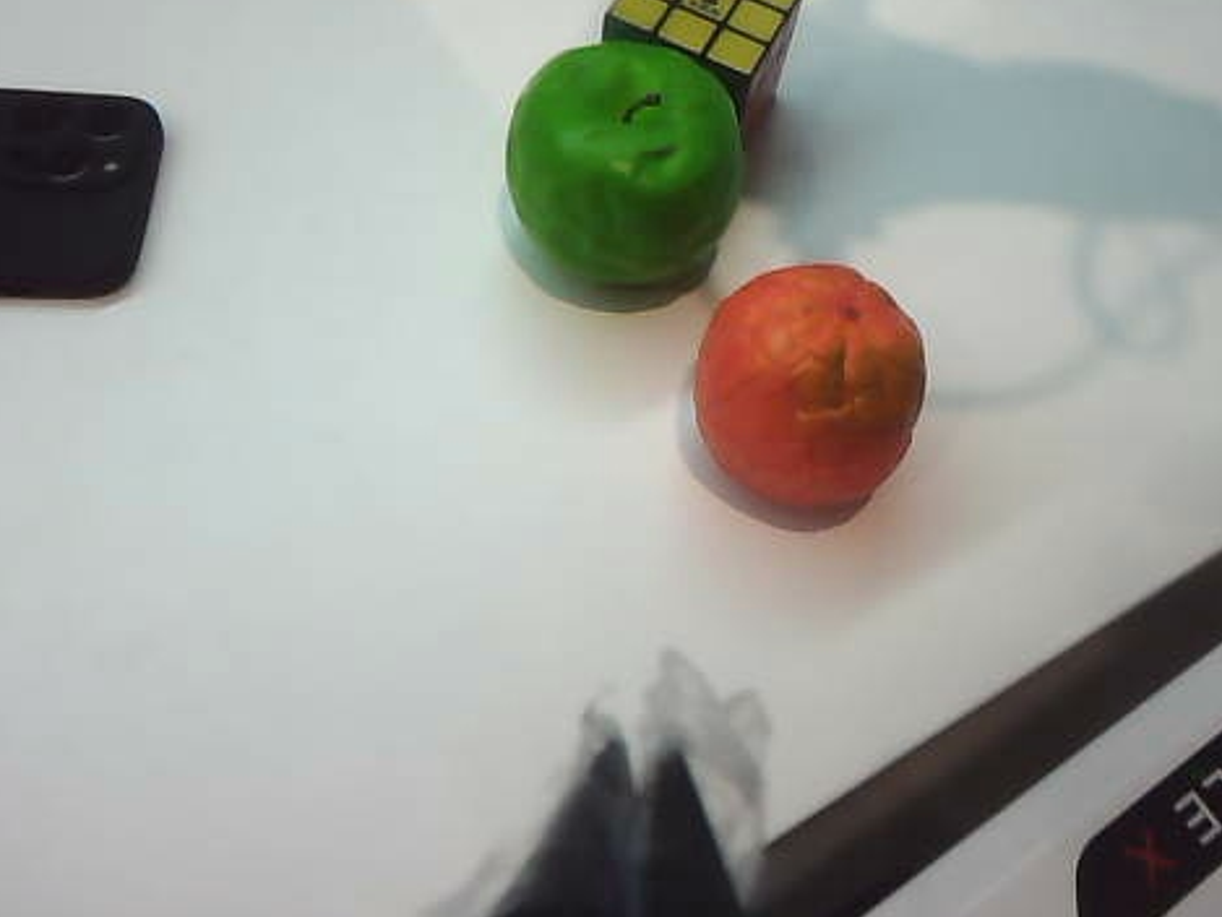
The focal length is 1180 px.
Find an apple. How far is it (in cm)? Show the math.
Position in the image: (814, 358)
Edge pixels: (809, 267), (809, 506)
Size in pixels = 506 − 267 = 239 px
Physical size ≈ 7.2 cm
Distance = focal length × physical size ÷ size in pixels = 1180 × 7.2 ÷ 239 = 35.5 cm
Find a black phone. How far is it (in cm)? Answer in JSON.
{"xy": [27, 188], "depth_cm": 38.5}
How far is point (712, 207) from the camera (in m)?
0.38
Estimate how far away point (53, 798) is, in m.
0.30
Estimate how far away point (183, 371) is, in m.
0.37
